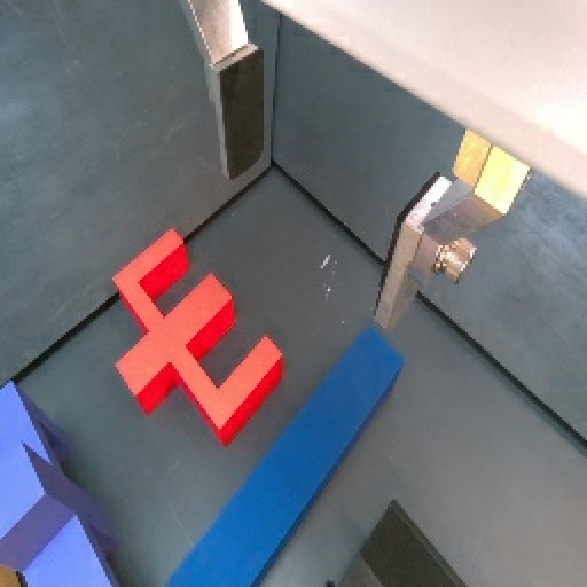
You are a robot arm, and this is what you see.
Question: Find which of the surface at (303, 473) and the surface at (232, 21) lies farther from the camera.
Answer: The surface at (303, 473)

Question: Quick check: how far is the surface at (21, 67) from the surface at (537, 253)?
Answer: 44.9 centimetres

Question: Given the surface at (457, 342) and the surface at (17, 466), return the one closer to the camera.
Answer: The surface at (17, 466)

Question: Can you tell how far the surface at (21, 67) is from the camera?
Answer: 30.2 centimetres

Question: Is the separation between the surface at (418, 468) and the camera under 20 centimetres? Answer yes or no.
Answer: No

